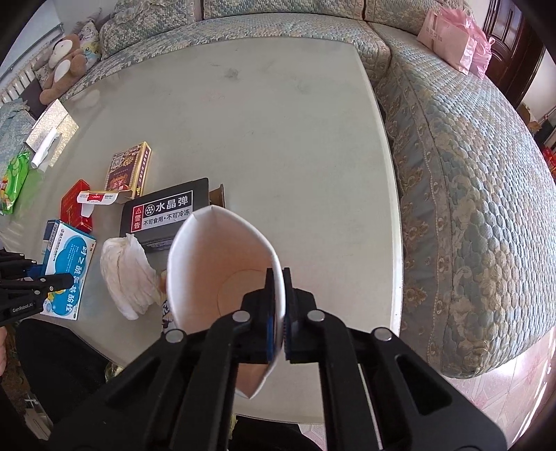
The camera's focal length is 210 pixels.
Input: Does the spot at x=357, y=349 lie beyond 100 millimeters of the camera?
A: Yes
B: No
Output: B: No
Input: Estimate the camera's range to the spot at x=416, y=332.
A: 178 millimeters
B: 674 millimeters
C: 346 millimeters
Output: C: 346 millimeters
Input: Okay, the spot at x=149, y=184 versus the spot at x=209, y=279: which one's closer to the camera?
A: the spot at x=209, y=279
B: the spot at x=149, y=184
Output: A: the spot at x=209, y=279
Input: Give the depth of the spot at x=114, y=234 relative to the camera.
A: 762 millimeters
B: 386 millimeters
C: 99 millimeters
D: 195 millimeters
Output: D: 195 millimeters
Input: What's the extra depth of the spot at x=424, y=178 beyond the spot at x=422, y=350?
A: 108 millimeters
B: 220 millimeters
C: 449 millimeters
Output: A: 108 millimeters
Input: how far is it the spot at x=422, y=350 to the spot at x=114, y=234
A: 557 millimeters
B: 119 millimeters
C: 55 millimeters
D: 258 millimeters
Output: A: 557 millimeters
